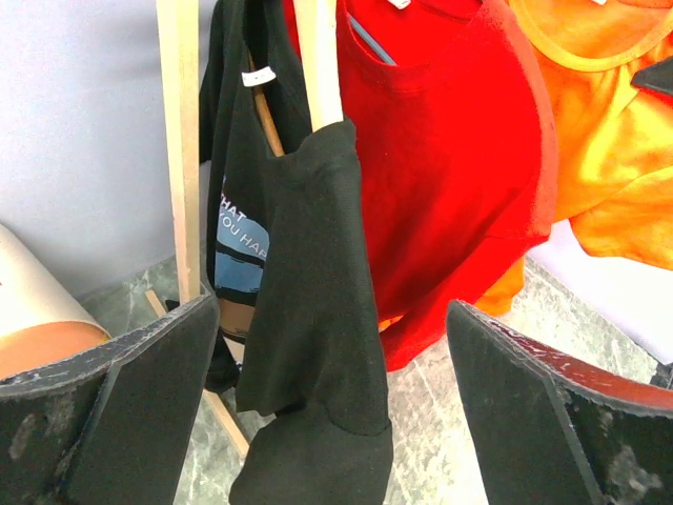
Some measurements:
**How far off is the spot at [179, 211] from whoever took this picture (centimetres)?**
33 cm

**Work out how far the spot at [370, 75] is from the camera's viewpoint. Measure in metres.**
0.36 m

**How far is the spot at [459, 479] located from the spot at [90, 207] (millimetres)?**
600 mm

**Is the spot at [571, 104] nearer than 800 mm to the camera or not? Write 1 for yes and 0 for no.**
1

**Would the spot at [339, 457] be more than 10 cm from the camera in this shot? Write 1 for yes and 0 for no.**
1

